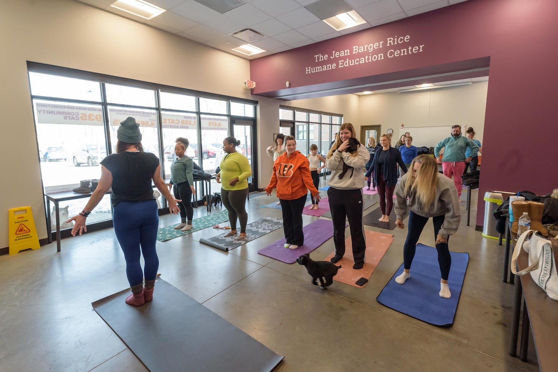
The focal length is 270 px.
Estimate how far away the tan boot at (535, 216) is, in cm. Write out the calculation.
Opposite edges: (539, 202), (543, 235)
Actual size: about 24.0 cm
Size in pixels = sqrt((543 - 539)^2 + (235 - 202)^2) = 33 px
Depth = focal length * actual size / size in pixels = 270 * 24.0 / 33 = 196.4 cm
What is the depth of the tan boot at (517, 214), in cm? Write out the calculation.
Opposite edges: (515, 200), (515, 234)
Actual size: about 24.5 cm
Size in pixels = 234 - 200 = 34 px
Depth = focal length * actual size / size in pixels = 270 * 24.5 / 34 = 194.6 cm
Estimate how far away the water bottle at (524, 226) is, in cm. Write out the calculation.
Opposite edges: (526, 212), (517, 238)
Actual size: about 20.0 cm
Size in pixels = sqrt((526 - 517)^2 + (238 - 212)^2) = 28 px
Depth = focal length * actual size / size in pixels = 270 * 20.0 / 28 = 192.9 cm
